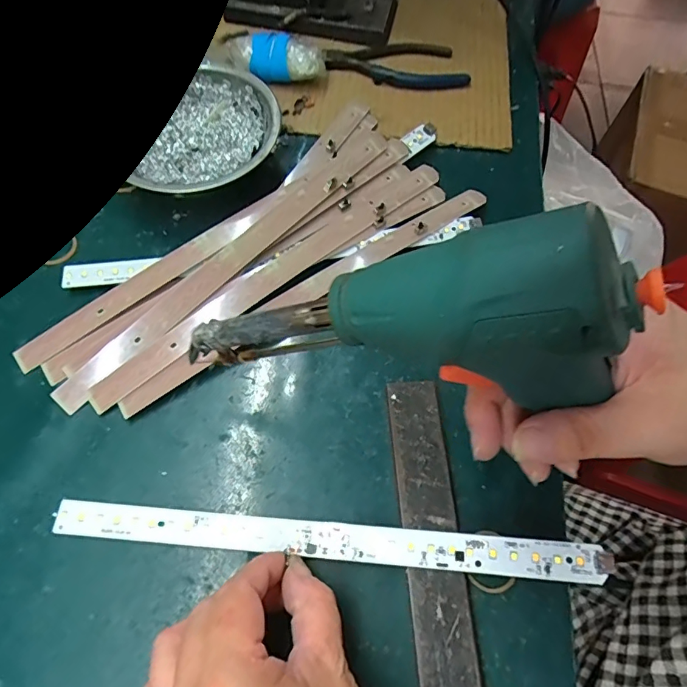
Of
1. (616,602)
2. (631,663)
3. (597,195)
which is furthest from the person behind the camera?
(597,195)

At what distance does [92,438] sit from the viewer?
27.5 centimetres

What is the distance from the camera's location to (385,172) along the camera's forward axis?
13.72 inches

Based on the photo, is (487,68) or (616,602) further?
(487,68)

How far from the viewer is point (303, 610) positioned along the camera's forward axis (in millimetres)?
209

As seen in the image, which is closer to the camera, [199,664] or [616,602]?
[199,664]

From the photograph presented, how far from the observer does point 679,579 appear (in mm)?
246

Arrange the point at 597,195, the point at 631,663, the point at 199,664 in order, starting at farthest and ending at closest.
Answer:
the point at 597,195, the point at 631,663, the point at 199,664

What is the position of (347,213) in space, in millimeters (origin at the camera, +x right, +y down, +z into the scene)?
(3, -92, 332)

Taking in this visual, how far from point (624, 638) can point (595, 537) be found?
10.4cm

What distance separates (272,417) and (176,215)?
17.3 cm

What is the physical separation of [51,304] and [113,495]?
0.14m

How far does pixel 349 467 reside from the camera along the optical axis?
0.902 ft

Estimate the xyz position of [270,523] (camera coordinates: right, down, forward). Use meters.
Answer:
(-0.039, 0.097, 0.252)

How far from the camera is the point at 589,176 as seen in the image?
601 mm

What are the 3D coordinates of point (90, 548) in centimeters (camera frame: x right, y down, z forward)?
(-13.6, 11.0, 25.1)

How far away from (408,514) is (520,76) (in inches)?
14.14

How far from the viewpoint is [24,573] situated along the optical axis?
0.25m

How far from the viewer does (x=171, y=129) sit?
360 millimetres

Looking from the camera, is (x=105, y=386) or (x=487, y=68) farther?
(x=487, y=68)

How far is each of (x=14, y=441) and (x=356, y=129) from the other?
0.32 m

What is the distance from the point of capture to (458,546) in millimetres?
236

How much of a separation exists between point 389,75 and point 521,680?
0.42 meters
